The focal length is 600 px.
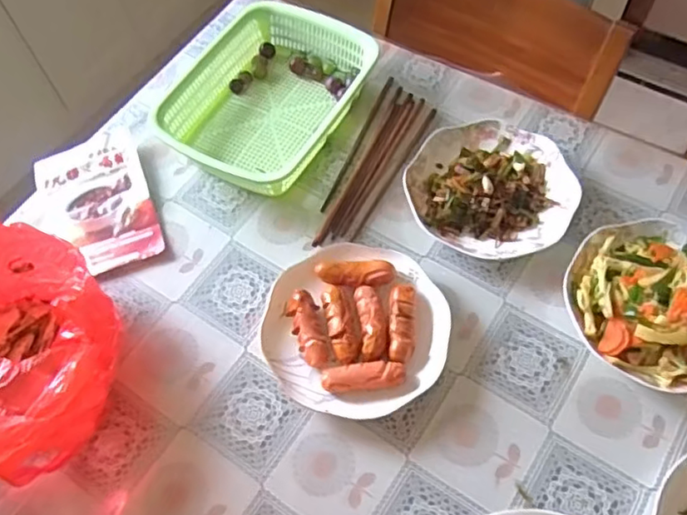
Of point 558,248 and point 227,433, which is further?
point 558,248

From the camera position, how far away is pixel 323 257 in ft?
2.268

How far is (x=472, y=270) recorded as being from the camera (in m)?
0.718

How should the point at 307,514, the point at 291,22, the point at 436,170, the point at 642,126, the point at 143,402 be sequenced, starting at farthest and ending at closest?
1. the point at 642,126
2. the point at 291,22
3. the point at 436,170
4. the point at 143,402
5. the point at 307,514

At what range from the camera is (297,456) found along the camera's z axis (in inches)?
23.98

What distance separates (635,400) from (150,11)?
190.6 cm

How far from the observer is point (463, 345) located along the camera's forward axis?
26.28 inches

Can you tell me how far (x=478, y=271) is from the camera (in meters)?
0.717

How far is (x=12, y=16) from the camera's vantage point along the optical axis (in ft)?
5.160

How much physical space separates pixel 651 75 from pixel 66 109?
1.824m

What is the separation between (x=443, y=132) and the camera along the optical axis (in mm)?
793

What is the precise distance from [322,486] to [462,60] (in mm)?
695

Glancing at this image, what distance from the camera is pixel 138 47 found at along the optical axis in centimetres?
199.3

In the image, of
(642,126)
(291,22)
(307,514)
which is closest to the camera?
(307,514)

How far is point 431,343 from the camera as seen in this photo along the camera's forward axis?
25.41 inches

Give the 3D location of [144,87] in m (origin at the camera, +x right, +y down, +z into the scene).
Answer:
(-0.299, -0.254, 0.906)

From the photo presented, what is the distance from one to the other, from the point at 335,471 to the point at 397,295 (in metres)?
0.199

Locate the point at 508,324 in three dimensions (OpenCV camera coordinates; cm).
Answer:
(18.8, 7.7, 67.7)

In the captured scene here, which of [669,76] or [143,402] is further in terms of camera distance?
[669,76]

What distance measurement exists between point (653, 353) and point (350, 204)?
0.385 meters

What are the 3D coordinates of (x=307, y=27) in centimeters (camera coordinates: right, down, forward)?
(-5.2, -33.0, 87.7)

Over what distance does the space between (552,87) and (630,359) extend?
1.399 feet

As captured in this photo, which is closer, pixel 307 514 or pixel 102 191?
pixel 307 514
